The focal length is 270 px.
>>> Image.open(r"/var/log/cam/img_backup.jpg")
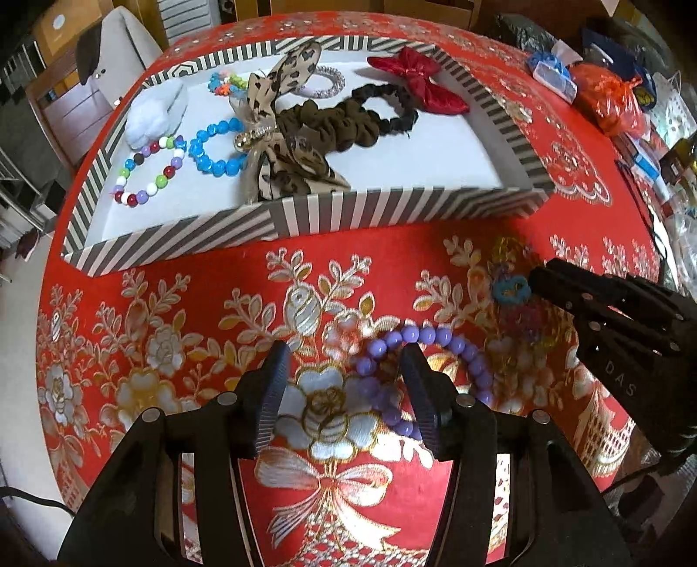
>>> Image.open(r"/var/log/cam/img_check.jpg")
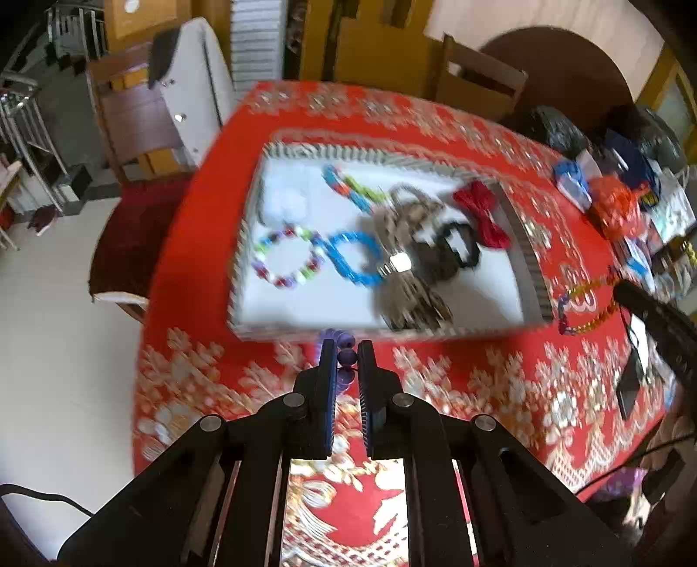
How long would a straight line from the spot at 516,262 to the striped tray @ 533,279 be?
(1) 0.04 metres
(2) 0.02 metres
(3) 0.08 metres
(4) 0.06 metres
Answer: 1
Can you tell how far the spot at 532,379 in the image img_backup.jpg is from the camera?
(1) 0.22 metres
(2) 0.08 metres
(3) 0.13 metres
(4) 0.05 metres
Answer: 3
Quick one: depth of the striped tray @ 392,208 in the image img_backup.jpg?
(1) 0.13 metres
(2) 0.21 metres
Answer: 1
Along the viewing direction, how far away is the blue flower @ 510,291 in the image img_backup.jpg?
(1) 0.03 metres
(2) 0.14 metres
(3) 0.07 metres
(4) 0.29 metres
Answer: 2
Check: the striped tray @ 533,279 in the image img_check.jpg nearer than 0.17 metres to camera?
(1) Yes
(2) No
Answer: 2
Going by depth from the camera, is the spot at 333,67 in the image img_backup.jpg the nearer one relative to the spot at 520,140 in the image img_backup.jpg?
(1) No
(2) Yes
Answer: 1
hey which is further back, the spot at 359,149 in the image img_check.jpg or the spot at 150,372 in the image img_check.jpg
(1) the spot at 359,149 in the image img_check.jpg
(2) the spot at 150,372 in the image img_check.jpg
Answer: 1
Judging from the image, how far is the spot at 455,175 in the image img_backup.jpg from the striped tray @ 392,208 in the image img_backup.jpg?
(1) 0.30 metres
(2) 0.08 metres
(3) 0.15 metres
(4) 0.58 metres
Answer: 2
